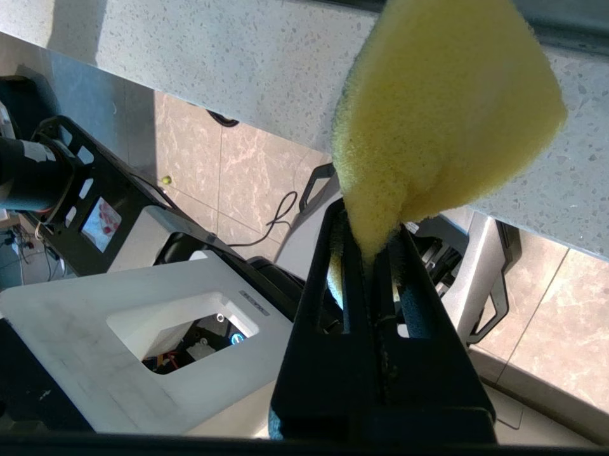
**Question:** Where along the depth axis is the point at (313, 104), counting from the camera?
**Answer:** 31.3 centimetres, roughly.

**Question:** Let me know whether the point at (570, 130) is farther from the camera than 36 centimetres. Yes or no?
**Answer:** No

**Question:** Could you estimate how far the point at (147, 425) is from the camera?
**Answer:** About 24.1 centimetres.

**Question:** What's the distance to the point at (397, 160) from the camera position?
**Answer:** Somewhere near 9.6 centimetres.

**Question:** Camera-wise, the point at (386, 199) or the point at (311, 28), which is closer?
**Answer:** The point at (386, 199) is closer.

